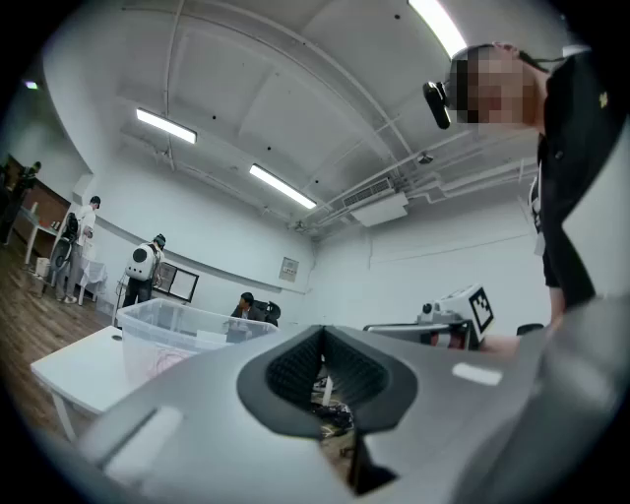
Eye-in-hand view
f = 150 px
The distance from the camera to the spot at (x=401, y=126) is 151 cm.
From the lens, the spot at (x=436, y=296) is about 169 cm away.
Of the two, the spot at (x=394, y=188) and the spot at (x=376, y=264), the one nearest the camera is the spot at (x=394, y=188).
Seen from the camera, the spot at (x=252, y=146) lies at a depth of 208 cm.
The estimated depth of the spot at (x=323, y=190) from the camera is 294 cm.
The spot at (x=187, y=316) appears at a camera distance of 55 cm.
